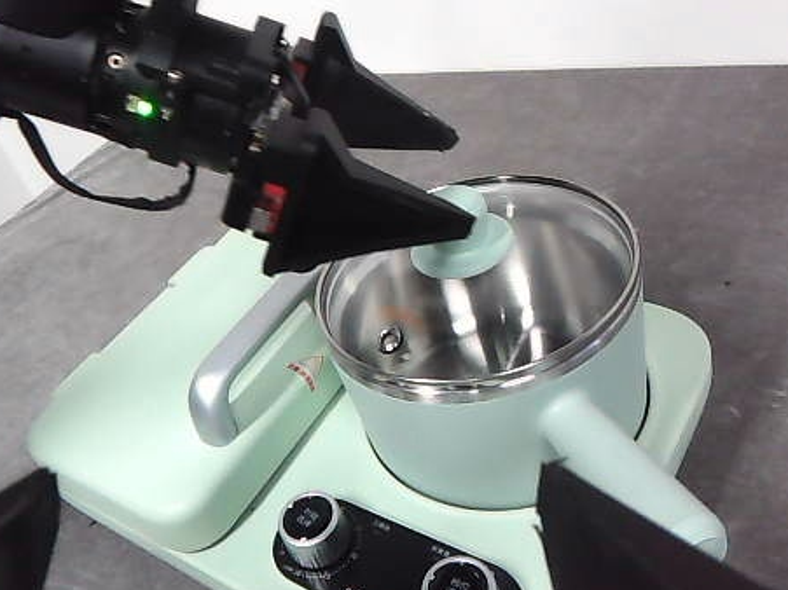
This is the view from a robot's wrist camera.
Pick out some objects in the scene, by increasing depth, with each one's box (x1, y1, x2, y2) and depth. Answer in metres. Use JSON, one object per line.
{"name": "mint green pot", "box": [315, 178, 727, 557], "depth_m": 0.349}
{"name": "clear glass pot lid", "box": [316, 176, 641, 401], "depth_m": 0.389}

